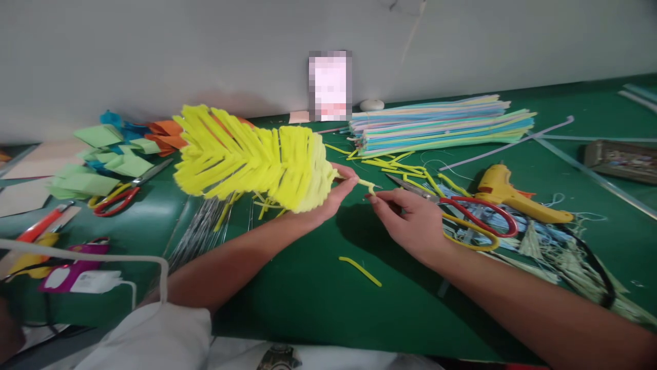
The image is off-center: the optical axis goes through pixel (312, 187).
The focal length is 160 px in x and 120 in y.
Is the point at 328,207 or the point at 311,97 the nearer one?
the point at 328,207

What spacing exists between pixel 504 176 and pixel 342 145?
291mm

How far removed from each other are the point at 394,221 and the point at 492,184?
0.21m

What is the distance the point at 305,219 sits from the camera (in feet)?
0.71

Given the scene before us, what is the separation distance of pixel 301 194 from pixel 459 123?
363 mm

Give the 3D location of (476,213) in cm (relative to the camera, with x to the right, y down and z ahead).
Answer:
(26.5, 5.6, 26.1)

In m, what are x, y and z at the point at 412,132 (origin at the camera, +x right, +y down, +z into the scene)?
(0.195, -0.142, 0.314)

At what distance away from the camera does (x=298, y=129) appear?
0.19 metres

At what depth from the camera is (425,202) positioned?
191 millimetres

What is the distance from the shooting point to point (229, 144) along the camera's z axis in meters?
0.16

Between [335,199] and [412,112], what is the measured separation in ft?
1.05

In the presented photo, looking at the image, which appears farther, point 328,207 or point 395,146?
point 395,146

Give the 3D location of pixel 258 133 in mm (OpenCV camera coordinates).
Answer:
(-58, -76, 172)

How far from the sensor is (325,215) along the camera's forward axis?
0.714ft

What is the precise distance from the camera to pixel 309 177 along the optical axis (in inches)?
7.59

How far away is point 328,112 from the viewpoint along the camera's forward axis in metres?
0.46

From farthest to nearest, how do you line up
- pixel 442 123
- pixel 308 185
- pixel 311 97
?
pixel 311 97, pixel 442 123, pixel 308 185

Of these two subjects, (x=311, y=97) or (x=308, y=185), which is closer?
(x=308, y=185)

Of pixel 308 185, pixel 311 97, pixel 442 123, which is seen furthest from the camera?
pixel 311 97

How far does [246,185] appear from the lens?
160 mm

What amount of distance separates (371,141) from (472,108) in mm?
226

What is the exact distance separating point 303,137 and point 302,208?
114 mm

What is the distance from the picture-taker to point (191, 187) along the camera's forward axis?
0.14 meters
